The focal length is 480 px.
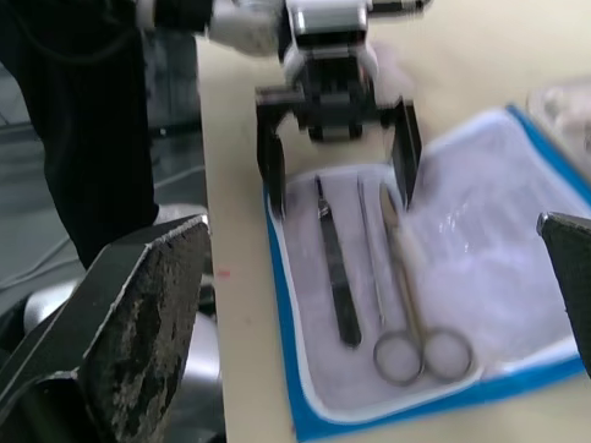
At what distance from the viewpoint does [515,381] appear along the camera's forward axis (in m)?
0.21

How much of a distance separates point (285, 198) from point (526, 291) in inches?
5.69

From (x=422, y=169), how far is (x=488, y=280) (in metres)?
0.09

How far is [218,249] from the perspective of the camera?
0.939ft

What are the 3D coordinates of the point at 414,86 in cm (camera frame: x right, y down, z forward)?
(9.7, -11.1, 38.3)

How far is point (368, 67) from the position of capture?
0.958 feet

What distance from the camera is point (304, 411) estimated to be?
21.2cm

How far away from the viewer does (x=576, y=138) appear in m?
0.33

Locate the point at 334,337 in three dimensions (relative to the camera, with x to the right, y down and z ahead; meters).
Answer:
(0.019, 0.056, 0.234)

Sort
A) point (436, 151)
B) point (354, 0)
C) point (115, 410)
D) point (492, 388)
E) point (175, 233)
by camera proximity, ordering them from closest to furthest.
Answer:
point (115, 410) < point (175, 233) < point (492, 388) < point (354, 0) < point (436, 151)

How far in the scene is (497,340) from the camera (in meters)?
0.23

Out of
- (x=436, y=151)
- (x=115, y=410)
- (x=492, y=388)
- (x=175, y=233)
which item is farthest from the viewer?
(x=436, y=151)

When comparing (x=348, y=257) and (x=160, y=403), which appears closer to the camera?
(x=160, y=403)

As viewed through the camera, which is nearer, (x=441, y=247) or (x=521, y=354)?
(x=521, y=354)

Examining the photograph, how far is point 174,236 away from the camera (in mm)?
85

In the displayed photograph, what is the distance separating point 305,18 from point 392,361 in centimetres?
18.3

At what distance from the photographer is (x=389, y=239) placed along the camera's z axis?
0.900 feet

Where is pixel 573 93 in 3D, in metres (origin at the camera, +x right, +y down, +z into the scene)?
(0.215, -0.099, 0.351)

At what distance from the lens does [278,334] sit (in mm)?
243

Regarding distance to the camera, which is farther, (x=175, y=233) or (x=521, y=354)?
(x=521, y=354)

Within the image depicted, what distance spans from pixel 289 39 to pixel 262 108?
74 millimetres
